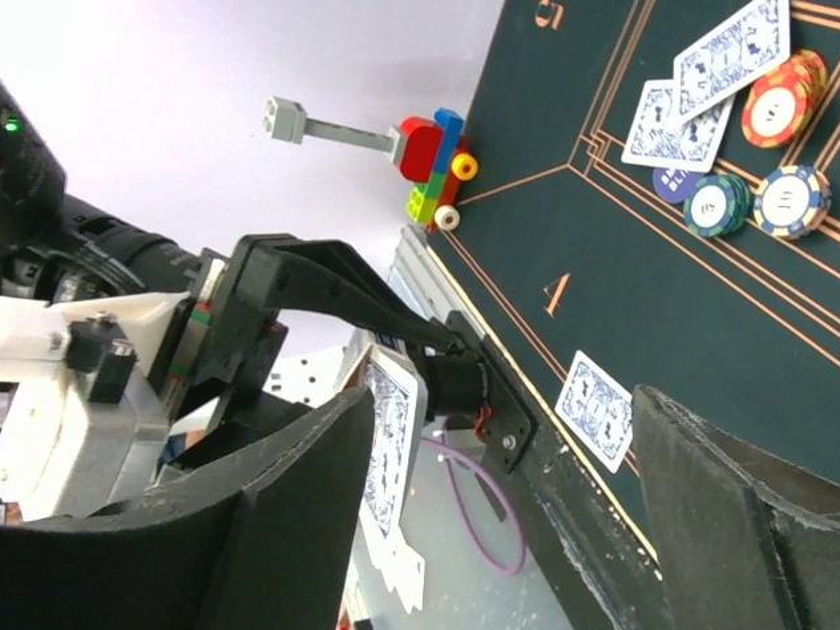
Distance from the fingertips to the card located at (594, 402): 34.0 cm.
